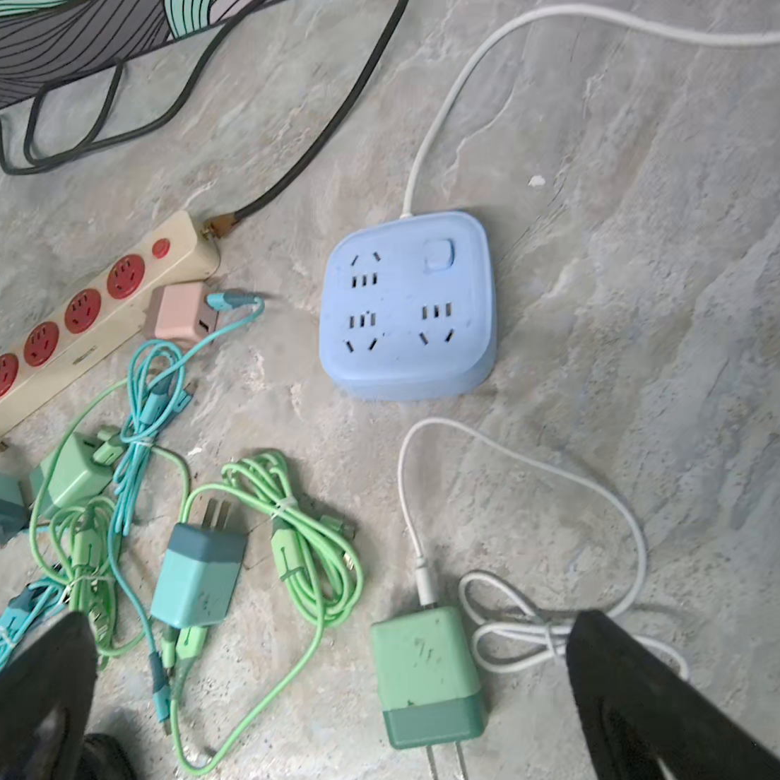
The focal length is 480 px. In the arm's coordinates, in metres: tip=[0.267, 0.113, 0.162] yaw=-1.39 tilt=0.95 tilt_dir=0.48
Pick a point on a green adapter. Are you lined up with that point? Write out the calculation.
Green adapter: pixel (428, 675)
Where the gripper would land if lowered straight down: (445, 617)
Offset right in the picture ≈ -0.008 m
Offset up in the picture ≈ -0.021 m
Picture right, in the arm's axes = (cos(yaw), sin(yaw)) = (cos(-1.39), sin(-1.39)) = (0.180, -0.984)
Picture up, in the arm's axes = (-sin(yaw), cos(yaw)) = (0.984, 0.180)
Move = offset right * picture right + offset up * picture up = -0.008 * (0.180, -0.984) + (-0.021) * (0.984, 0.180) = (-0.022, 0.004) m
Target = tip + move = (0.267, 0.113) + (-0.022, 0.004) = (0.245, 0.117) m
Distance to move = sqrt((-0.022)^2 + 0.004^2) = 0.022 m
Lined up (within 0.02 m)? 0.022 >= 0.02, so no
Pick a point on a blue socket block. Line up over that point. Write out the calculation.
Blue socket block: pixel (410, 300)
Where the gripper would land if lowered straight down: (445, 617)
Offset right in the picture ≈ -0.001 m
Offset up in the picture ≈ 0.150 m
Picture right, in the arm's axes = (cos(yaw), sin(yaw)) = (cos(-1.39), sin(-1.39)) = (0.180, -0.984)
Picture up, in the arm's axes = (-sin(yaw), cos(yaw)) = (0.984, 0.180)
Move = offset right * picture right + offset up * picture up = -0.001 * (0.180, -0.984) + 0.150 * (0.984, 0.180) = (0.147, 0.028) m
Target = tip + move = (0.267, 0.113) + (0.147, 0.028) = (0.414, 0.141) m
Distance to move = sqrt(0.147^2 + 0.028^2) = 0.150 m
Lined up before moving (within 0.02 m)? 0.150 >= 0.02, so no
